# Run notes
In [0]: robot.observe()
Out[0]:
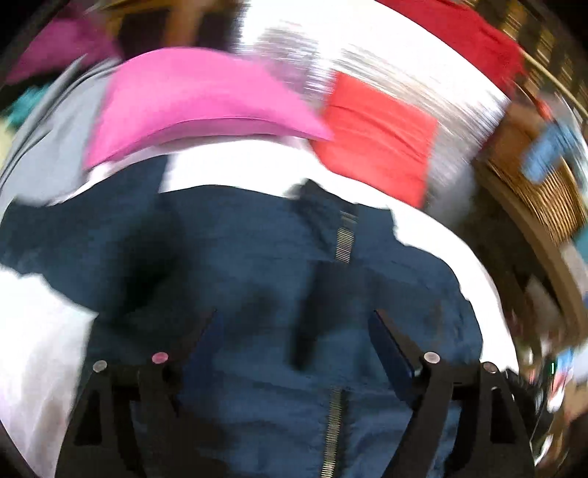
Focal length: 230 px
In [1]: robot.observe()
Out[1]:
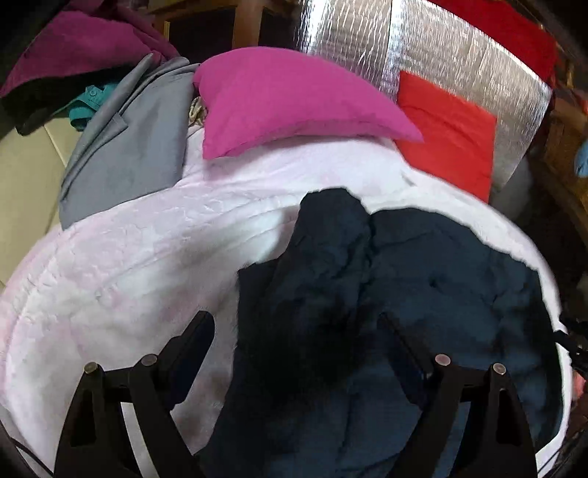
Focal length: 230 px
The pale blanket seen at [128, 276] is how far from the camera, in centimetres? 21.3 cm.
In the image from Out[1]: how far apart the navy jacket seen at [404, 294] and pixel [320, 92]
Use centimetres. 31.4 cm.
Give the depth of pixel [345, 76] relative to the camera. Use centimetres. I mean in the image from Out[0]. 53.8 cm.
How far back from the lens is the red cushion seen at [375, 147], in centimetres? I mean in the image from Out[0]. 54.6 cm.
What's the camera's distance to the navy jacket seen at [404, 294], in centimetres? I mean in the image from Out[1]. 17.4 cm.
